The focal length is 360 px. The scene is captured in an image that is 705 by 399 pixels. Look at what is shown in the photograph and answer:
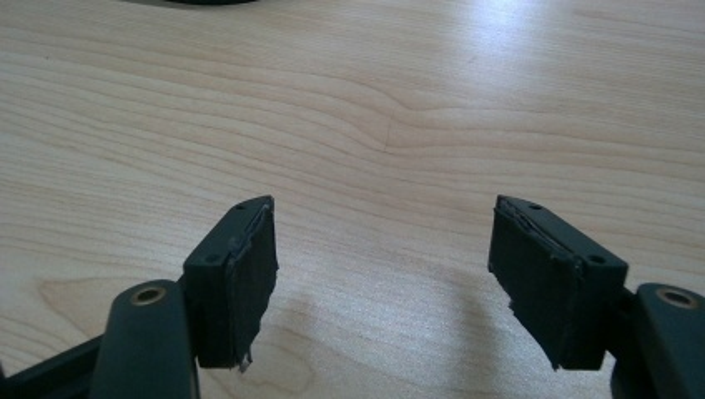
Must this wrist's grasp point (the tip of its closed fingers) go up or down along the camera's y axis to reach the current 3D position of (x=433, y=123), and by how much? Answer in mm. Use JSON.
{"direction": "up", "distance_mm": 43}

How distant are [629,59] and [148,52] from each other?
257 mm

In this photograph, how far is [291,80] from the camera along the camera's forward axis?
182 mm

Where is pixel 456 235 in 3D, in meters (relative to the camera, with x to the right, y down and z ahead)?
(0.038, 0.013, 0.130)

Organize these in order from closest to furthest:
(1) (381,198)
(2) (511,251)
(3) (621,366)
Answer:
1. (3) (621,366)
2. (2) (511,251)
3. (1) (381,198)

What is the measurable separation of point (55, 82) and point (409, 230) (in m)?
0.204

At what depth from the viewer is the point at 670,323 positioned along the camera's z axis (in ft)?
0.185

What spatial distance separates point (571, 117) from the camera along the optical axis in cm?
16.1

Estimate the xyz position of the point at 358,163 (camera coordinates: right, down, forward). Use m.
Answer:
(0.003, -0.015, 0.150)

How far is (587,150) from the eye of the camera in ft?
0.492

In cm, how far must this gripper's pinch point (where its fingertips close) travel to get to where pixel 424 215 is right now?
3.0

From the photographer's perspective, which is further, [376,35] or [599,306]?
[376,35]

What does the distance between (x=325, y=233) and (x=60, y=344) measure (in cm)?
9.1

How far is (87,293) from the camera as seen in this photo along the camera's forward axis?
12.3 cm

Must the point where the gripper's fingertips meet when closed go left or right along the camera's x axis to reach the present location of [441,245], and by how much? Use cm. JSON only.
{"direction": "right", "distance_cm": 2.3}

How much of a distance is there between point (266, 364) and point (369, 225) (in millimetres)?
58

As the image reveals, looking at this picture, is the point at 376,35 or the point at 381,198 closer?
the point at 381,198

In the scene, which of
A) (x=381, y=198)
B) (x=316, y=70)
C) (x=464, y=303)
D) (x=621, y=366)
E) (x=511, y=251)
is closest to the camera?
(x=621, y=366)

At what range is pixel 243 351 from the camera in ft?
0.239

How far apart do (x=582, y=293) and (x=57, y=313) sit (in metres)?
0.152

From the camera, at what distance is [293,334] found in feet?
0.370

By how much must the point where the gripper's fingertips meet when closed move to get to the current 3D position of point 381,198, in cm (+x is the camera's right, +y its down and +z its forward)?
(0.3, -0.9, 2.8)

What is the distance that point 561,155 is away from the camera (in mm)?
149

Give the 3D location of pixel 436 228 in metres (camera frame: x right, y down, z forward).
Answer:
(0.031, 0.010, 0.132)

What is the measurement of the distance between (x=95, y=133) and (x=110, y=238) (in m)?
0.063

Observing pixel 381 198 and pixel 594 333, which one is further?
pixel 381 198

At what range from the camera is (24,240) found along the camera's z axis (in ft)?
0.448
